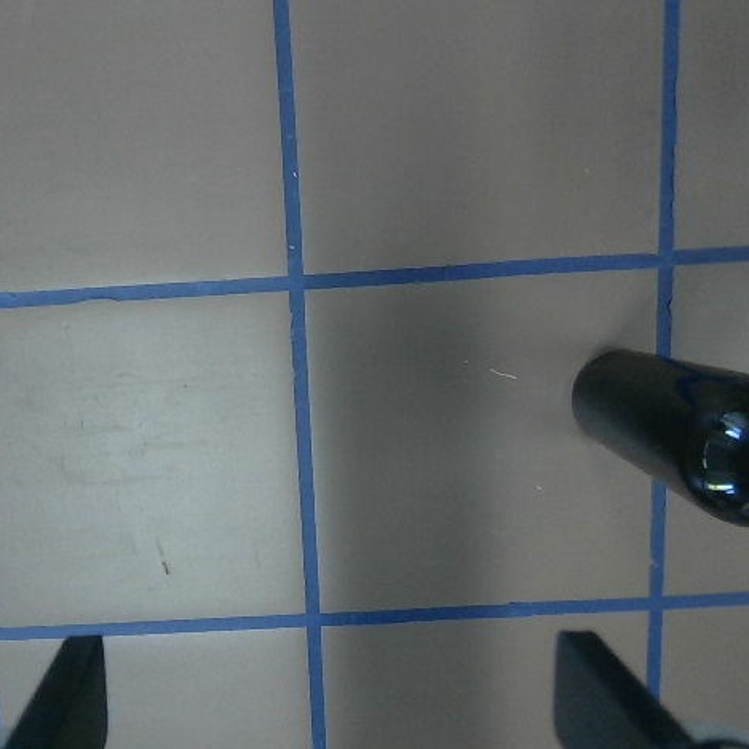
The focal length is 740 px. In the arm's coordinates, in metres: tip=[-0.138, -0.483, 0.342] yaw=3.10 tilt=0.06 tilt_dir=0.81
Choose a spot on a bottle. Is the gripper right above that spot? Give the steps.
Bottle: at (695, 424)
Where the gripper would land: (305, 394)
Gap right in the picture ≈ 0.182 m
Gap up in the picture ≈ 0.009 m (as if seen from straight overhead; perspective puts the point's pixel below the landing spot)
Picture right, in the arm's axes = (cos(yaw), sin(yaw)) = (cos(3.10), sin(3.10)) = (-0.999, 0.042)
Picture up, in the arm's axes = (-sin(yaw), cos(yaw)) = (-0.042, -0.999)
Move = gap right * picture right + gap up * picture up = 0.182 * (-0.999, 0.042) + 0.009 * (-0.042, -0.999) = (-0.182, -0.001) m
New position = tip + move = (-0.138, -0.483) + (-0.182, -0.001) = (-0.320, -0.484) m
Distance to move = sqrt((-0.182)^2 + (-0.001)^2) = 0.182 m
Lined up (within 0.02 m)? 0.182 >= 0.02, so no
